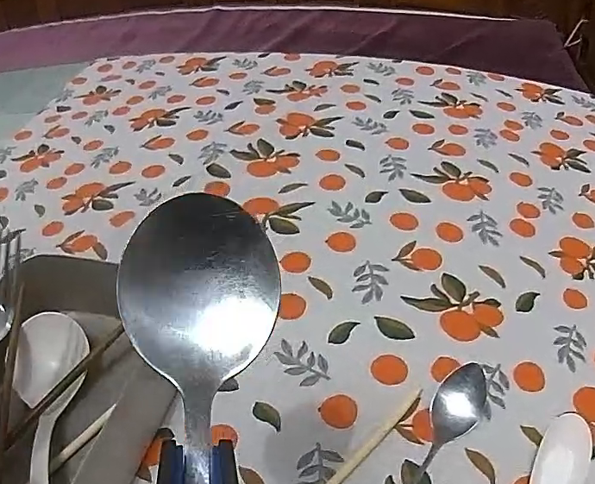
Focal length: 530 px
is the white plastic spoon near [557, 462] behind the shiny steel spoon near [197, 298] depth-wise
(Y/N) Y
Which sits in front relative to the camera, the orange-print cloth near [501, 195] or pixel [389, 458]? pixel [389, 458]
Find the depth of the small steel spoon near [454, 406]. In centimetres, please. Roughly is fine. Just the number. 26
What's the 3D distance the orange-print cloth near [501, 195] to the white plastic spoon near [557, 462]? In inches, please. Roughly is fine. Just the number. 9
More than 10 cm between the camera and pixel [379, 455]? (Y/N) Y
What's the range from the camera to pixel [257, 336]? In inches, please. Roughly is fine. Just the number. 5
